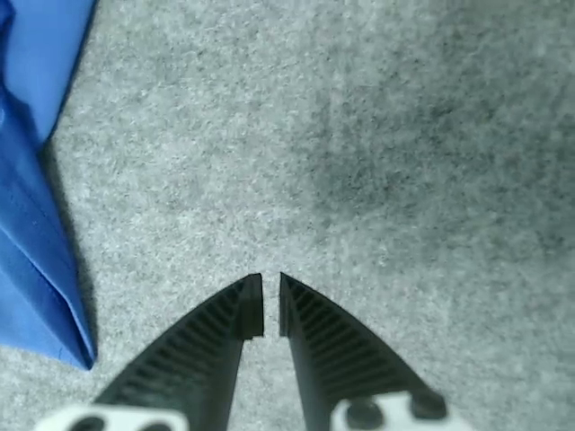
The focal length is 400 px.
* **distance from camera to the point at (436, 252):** 15 cm
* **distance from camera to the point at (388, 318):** 16 cm
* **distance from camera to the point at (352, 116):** 15 cm
